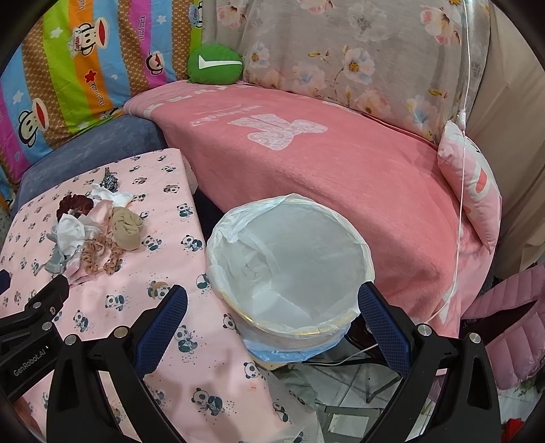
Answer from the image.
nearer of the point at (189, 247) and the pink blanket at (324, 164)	The point at (189, 247).
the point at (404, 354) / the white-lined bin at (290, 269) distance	44.6 centimeters.
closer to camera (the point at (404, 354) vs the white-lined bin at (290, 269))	The point at (404, 354).
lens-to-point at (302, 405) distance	21.4 centimeters.
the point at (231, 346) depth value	21.6 centimeters.
